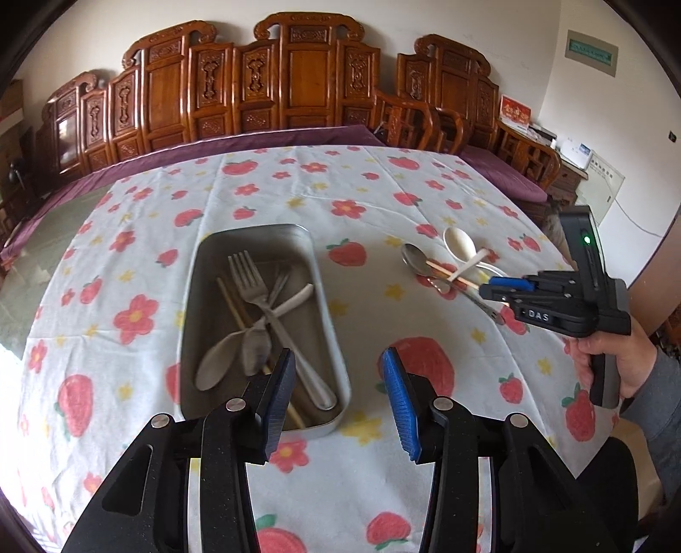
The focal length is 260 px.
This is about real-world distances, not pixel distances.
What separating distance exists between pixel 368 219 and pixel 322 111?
994 millimetres

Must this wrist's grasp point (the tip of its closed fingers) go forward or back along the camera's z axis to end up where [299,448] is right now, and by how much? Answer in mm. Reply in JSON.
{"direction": "forward", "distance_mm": 51}

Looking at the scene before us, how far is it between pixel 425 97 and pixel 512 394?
144.4cm

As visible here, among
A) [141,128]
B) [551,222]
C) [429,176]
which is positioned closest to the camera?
[429,176]

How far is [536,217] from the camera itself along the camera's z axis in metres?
1.007

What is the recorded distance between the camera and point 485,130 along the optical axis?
47.36 inches

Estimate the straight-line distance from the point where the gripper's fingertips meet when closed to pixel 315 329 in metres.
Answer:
0.127

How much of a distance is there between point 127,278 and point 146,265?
0.110ft

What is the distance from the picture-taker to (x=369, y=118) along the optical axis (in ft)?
3.615

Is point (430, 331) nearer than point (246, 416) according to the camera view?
No

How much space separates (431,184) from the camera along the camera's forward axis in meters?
0.508

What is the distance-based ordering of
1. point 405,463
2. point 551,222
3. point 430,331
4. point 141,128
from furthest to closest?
point 551,222
point 141,128
point 430,331
point 405,463

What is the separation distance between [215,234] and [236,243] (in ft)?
0.092

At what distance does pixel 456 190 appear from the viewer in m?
0.511

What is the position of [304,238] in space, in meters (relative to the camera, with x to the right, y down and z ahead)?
(-0.039, -0.055, 0.278)

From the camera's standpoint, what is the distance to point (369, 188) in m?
0.458

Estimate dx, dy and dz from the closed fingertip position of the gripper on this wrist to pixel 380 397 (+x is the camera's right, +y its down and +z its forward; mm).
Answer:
(36, 61, 86)

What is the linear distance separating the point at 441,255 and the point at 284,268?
217 mm

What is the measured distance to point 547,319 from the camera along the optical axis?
178mm

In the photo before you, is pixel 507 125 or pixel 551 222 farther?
pixel 551 222

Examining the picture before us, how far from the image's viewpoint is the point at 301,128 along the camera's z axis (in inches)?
40.99

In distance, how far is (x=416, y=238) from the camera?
371mm

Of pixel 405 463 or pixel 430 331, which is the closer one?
pixel 405 463

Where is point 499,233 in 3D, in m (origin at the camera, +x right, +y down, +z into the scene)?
(0.301, -0.106, 0.419)

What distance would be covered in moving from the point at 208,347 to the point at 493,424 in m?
0.240

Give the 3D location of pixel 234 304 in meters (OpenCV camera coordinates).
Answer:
(-0.113, 0.016, 0.264)

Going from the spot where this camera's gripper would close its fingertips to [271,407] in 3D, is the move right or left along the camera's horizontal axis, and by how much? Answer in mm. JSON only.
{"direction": "left", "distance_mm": 23}
